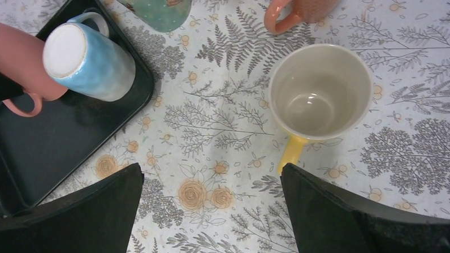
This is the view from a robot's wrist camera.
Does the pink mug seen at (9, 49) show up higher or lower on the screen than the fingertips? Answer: higher
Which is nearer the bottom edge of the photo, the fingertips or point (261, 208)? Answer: point (261, 208)
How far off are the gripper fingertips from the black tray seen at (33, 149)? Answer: approx. 41.9 centimeters
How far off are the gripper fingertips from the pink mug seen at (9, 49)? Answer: approx. 33.2 centimeters
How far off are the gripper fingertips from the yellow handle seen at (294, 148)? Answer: approx. 9.4 centimeters
